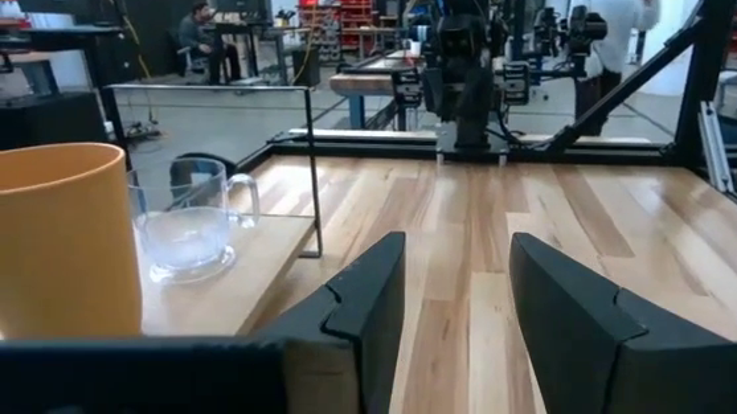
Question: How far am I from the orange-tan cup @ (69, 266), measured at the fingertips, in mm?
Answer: roughly 226 millimeters

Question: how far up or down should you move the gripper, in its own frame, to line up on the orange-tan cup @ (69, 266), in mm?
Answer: down 62 millimeters

